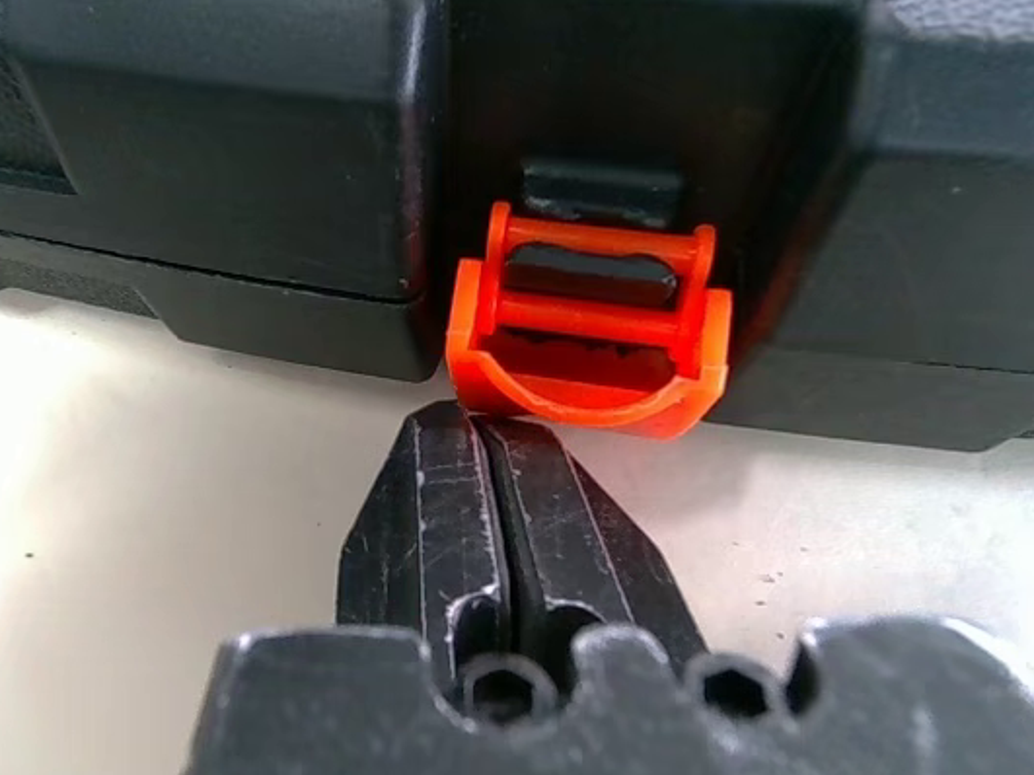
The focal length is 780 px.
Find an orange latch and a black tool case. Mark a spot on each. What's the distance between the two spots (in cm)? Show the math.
Orange latch: pixel (571, 359), depth ≈ 8.4 cm
Black tool case: pixel (246, 145), depth ≈ 7.2 cm
Gap in the image plane ≈ 3.8 cm
Depth gap = 8.4 − 7.2 = 1.2 cm
Straight-line distance = √(gap in the image plane² + depth gap²) = √(3.8² + 1.2²) = 4.0 cm
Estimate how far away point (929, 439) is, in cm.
9.8
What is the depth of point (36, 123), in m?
0.079
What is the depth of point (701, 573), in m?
0.101
